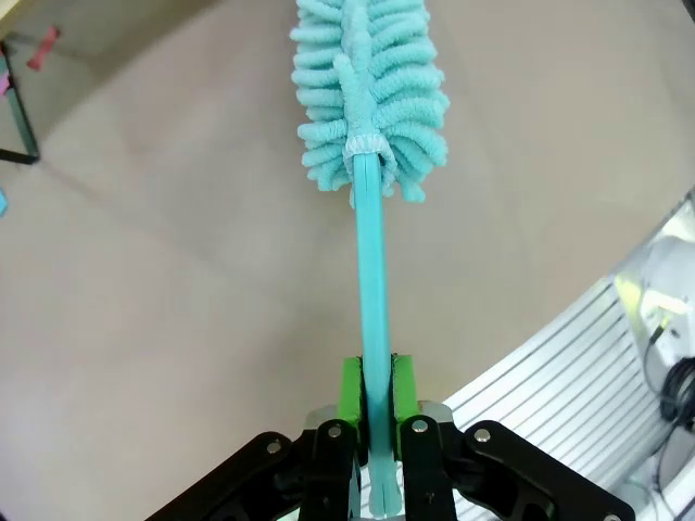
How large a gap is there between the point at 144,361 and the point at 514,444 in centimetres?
31.2

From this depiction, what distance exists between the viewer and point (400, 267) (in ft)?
1.051

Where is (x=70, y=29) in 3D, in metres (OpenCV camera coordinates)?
(-0.278, -0.235, 0.265)

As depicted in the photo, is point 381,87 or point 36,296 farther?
point 36,296

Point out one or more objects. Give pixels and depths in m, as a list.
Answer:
- handle [373, 281]: 0.134 m

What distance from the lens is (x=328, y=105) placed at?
0.145 metres

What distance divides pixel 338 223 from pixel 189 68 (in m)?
0.185

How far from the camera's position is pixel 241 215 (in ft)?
0.994

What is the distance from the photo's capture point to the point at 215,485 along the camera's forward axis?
8.5 centimetres

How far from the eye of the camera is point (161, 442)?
12.33 inches

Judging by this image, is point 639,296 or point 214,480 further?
point 639,296

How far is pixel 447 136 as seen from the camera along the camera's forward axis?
31.4cm

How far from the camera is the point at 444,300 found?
1.074ft

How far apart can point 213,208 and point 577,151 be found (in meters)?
0.337

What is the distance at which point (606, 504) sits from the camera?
6.5 centimetres

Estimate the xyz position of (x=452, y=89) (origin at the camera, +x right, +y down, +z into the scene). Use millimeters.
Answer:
(87, -153, 310)

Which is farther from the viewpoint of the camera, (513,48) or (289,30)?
(513,48)

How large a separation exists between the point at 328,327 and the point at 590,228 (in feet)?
0.879
